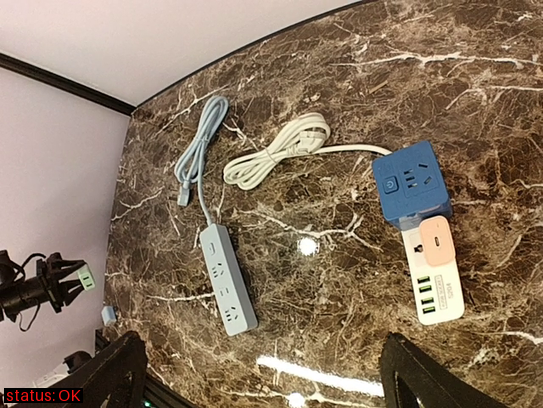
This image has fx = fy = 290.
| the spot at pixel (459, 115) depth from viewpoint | 28.0 cm |
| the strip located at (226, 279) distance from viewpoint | 41.5 cm |
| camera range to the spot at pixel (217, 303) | 41.7 cm |
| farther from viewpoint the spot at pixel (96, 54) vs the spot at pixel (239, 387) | the spot at pixel (96, 54) |
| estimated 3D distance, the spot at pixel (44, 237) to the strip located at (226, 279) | 61.3 cm |
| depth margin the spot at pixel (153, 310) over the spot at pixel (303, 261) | 19.0 cm |
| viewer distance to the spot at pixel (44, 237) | 65.7 cm |
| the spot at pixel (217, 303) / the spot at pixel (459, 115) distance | 41.7 cm |
